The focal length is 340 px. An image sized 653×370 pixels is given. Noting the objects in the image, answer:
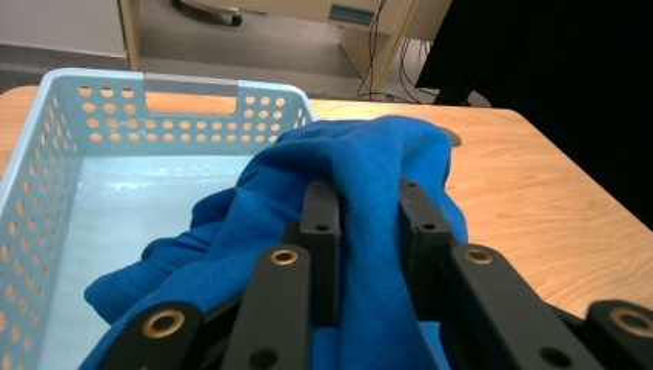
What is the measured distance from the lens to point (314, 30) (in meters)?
2.177

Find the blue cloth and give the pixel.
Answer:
(362, 176)

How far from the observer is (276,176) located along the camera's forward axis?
5.12 inches

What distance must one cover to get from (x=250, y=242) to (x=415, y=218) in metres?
0.054

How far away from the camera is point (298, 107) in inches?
13.28

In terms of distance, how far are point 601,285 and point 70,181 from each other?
0.555m

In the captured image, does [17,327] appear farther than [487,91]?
No

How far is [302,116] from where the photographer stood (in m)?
0.329

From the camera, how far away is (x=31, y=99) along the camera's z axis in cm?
33.7

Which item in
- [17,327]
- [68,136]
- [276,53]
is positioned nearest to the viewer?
[17,327]

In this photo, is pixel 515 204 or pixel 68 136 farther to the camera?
pixel 515 204

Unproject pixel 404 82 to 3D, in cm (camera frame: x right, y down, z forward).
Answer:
(44.3, -58.8, 191.1)

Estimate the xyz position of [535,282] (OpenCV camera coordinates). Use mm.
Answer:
(227, 106, 361)

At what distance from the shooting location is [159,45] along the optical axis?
1550 mm

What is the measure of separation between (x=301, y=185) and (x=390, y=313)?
0.202 ft

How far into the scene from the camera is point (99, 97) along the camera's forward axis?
0.910 feet

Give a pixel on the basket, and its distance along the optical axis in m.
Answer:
(48,176), 0.229 m

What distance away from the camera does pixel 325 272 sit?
7.8 cm

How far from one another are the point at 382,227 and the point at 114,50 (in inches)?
61.12
